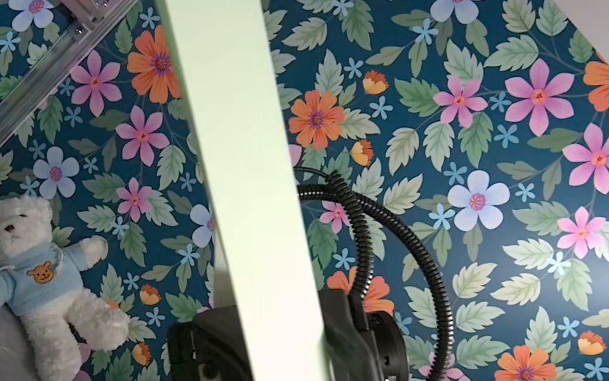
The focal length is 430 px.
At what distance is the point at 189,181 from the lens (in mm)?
734

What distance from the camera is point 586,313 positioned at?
0.722 metres

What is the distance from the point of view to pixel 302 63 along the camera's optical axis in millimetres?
741

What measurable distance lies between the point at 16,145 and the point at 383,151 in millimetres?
651

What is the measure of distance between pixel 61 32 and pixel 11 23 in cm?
10.1

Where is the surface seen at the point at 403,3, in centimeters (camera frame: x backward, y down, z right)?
(-74.7, -26.5, 14.5)

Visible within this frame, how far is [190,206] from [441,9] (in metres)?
0.492

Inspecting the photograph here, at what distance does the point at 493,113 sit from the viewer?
2.417ft

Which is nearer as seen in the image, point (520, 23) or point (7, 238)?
point (7, 238)

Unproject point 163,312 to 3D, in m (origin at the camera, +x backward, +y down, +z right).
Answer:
(-0.728, 0.206, -0.256)

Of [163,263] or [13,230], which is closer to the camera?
[13,230]

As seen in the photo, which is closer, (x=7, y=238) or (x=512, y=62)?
(x=7, y=238)

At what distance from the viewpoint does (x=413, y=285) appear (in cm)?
72.5

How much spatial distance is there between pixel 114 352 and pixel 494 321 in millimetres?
650

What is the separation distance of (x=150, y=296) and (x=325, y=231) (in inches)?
12.91

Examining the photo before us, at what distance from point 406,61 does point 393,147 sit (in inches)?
4.95

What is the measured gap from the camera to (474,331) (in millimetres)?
716

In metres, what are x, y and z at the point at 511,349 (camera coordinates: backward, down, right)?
(-0.715, 0.239, 0.320)

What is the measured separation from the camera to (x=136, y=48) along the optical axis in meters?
0.745

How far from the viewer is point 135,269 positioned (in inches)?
28.74

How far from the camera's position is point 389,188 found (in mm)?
730
